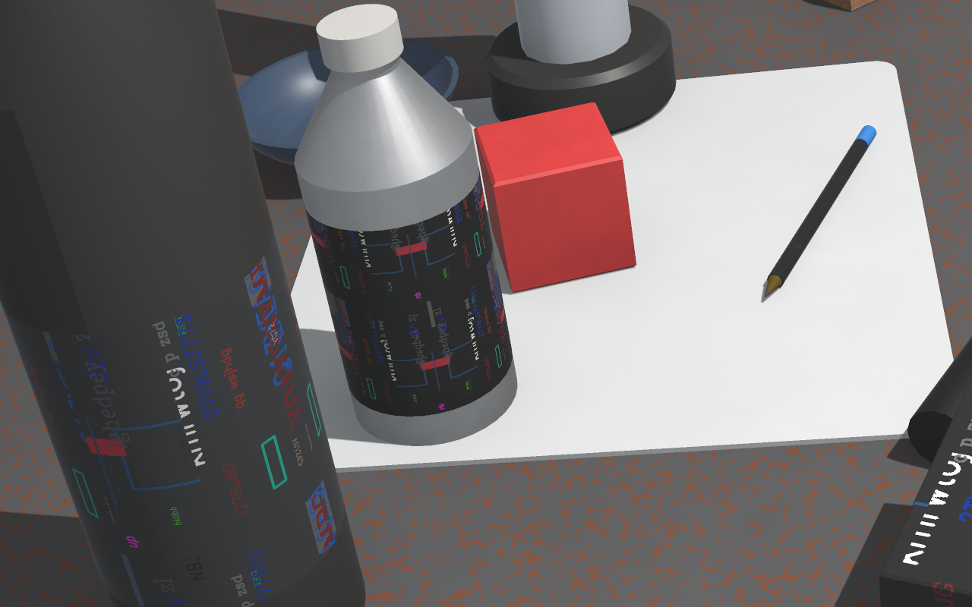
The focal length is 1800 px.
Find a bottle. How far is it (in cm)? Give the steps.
Location: (402, 240)
Opposite edges: (314, 244), (485, 204)
Size in the image = sqrt((485 - 314)^2 + (244 - 204)^2) = 176 px
True size: about 6.7 cm
Depth = focal length * true size / size in the image = 1800 * 6.7 / 176 = 68.5 cm
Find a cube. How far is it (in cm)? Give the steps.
Location: (556, 196)
Opposite edges: (539, 114), (575, 279)
Size in the image = sqrt((575 - 539)^2 + (279 - 114)^2) = 169 px
True size: about 7.7 cm
Depth = focal length * true size / size in the image = 1800 * 7.7 / 169 = 82.0 cm
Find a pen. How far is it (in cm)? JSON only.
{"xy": [819, 209], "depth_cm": 80.8}
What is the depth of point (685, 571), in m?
0.637
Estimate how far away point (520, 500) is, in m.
0.685
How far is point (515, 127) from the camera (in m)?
0.812
